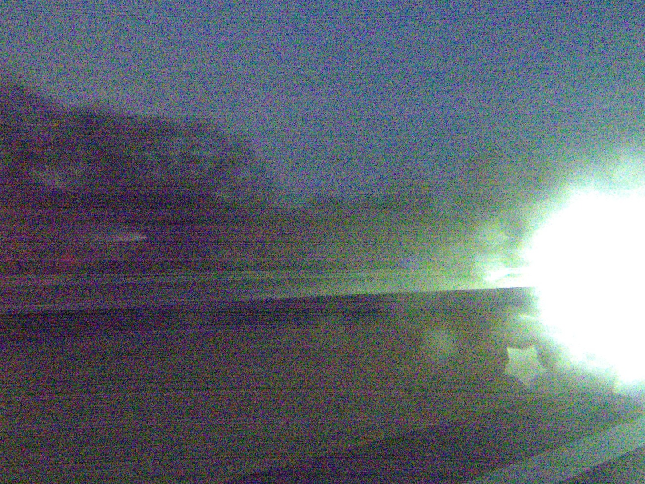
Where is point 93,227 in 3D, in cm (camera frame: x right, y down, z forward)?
(-1296, -78, 2399)

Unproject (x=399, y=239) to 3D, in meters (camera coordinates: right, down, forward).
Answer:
(6.62, -0.20, 38.11)

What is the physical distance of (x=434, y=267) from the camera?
37287 millimetres

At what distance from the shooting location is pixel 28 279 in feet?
68.5

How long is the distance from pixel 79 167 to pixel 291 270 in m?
23.8

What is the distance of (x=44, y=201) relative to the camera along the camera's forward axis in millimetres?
22727

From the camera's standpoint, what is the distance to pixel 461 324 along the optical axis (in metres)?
4.55

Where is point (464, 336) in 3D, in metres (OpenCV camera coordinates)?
(1.43, 0.91, 4.49)

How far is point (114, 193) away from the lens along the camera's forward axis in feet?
80.9

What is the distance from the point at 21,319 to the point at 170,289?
58.6ft

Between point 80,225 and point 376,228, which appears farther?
point 376,228

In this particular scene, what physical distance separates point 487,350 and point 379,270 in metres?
29.2

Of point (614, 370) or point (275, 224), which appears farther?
point (275, 224)

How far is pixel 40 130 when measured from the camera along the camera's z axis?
31669 millimetres

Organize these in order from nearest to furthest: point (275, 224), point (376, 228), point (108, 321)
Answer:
point (108, 321), point (275, 224), point (376, 228)

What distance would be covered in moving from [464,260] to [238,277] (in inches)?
961

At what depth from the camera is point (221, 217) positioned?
1122 inches

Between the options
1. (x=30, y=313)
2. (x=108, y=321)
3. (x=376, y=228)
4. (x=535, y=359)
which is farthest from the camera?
(x=376, y=228)

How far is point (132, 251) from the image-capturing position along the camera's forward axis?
25.5m

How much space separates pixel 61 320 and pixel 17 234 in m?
22.3

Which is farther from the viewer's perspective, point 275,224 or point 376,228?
point 376,228

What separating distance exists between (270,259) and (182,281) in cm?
699

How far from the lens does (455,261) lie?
4154 cm
